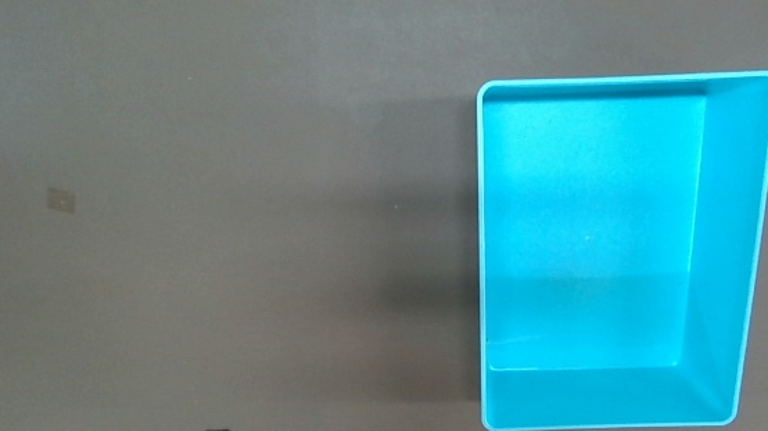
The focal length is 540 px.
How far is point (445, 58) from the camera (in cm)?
51.7
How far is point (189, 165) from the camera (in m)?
0.548
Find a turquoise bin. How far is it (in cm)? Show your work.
Position in the image: (623, 185)
Edge pixels: (480, 253), (759, 249)
Size in pixels = √((759 - 480)² + (253 - 249)²) = 279 px
True size ≈ 25.5 cm
Depth = focal length × true size / size in pixels = 540 × 25.5 / 279 = 49.4 cm
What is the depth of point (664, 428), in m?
0.620
